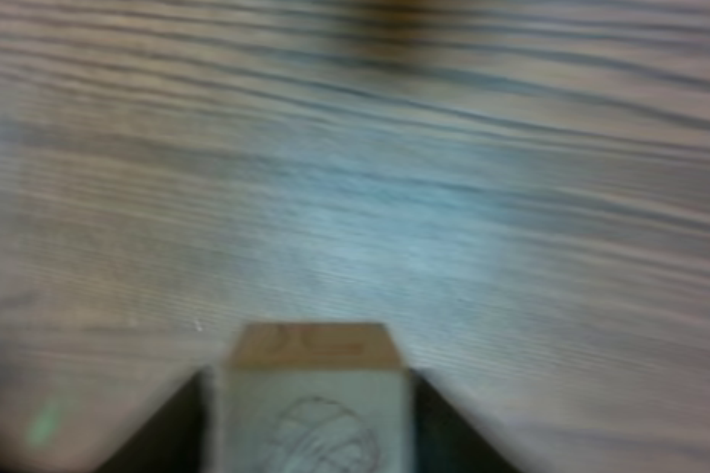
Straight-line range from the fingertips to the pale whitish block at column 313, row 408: 2 centimeters.
